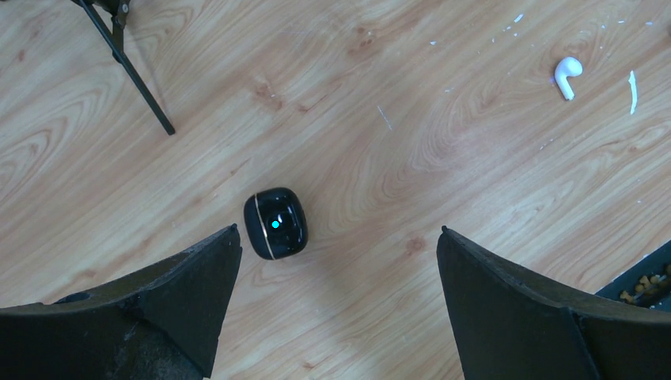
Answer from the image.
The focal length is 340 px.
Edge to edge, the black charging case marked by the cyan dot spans 45 mm.
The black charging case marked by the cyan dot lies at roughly 255 mm from the camera.
